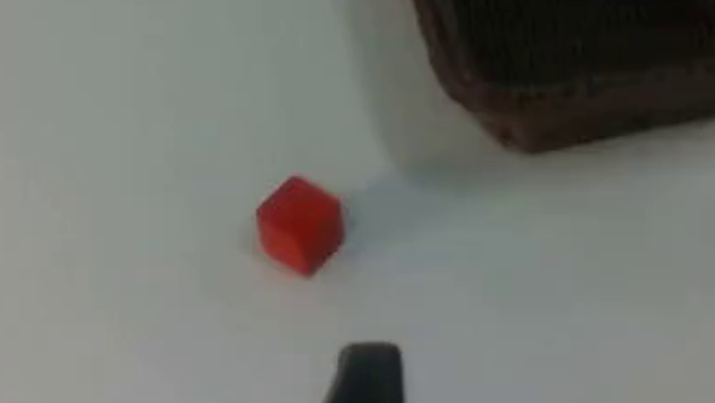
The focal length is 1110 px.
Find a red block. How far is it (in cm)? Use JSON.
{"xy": [298, 218], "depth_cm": 48.6}
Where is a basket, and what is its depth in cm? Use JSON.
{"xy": [565, 57], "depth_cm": 57.6}
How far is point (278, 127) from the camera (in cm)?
56.5
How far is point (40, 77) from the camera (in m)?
0.598
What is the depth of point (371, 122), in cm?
56.6
